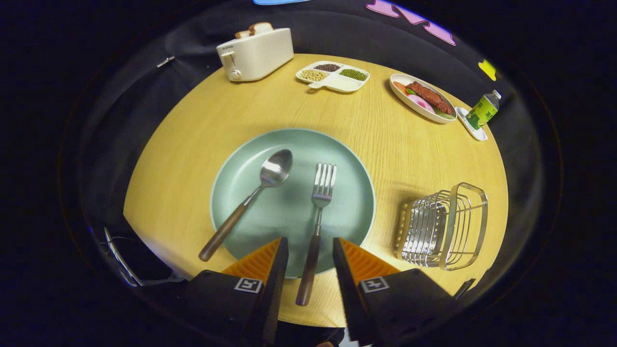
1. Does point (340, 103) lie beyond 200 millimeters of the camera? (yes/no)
Yes.
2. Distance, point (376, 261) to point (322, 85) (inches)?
13.3
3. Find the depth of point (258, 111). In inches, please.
10.3
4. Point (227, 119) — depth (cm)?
25.9
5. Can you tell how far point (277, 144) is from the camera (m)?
0.213
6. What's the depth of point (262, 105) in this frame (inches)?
10.5
